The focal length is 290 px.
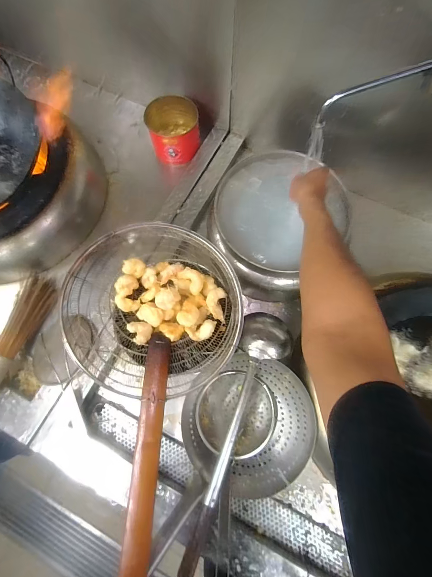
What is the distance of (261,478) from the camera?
0.593 m

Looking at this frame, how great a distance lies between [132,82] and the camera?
3.144ft

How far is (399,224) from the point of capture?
87.4 centimetres

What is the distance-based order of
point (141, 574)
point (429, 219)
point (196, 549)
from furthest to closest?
1. point (429, 219)
2. point (196, 549)
3. point (141, 574)

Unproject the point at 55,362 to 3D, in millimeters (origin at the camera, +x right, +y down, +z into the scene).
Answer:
(-367, 168, 654)

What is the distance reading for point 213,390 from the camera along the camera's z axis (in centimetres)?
65.6

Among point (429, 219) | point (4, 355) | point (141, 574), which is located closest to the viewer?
point (141, 574)

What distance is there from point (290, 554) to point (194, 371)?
43.8 cm

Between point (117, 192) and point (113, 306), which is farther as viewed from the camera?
point (117, 192)

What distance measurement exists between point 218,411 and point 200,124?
0.806 m

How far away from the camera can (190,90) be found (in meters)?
0.904

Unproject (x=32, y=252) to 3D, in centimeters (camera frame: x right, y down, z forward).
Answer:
(-47.8, -9.3, 74.8)

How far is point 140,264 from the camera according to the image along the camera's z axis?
1.853ft

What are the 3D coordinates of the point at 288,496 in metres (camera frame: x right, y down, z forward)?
(0.157, 0.450, 0.621)

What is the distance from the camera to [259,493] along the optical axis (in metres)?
0.571

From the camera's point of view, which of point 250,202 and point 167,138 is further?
point 167,138

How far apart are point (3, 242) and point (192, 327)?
53.0 cm

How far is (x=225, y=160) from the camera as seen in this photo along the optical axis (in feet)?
2.879

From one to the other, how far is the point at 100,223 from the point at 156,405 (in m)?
0.549

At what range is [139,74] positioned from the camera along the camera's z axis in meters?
0.939

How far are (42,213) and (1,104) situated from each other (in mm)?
317

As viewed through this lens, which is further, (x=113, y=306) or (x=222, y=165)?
(x=222, y=165)

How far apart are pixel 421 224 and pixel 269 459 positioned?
0.759 metres
